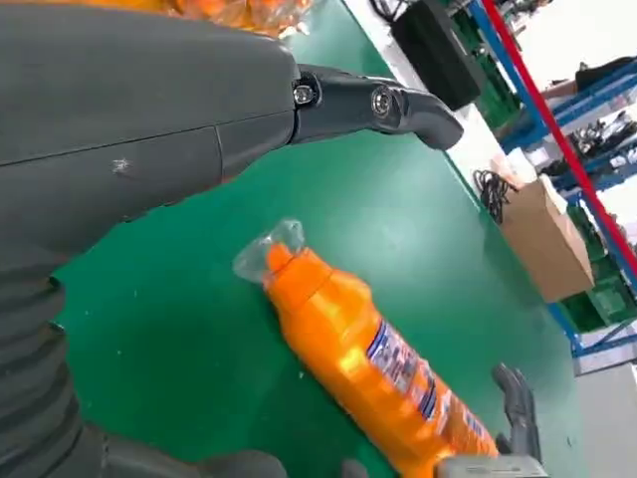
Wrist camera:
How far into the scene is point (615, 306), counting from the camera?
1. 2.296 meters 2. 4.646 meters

1.

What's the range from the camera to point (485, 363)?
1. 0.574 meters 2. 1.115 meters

1.

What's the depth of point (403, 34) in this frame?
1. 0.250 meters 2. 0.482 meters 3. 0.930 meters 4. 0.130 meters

3.

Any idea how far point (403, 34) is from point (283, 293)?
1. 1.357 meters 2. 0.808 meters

2.

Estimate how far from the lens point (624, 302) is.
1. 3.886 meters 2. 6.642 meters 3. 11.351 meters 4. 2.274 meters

4.

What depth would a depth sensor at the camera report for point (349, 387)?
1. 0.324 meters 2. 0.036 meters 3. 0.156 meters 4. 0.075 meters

1.

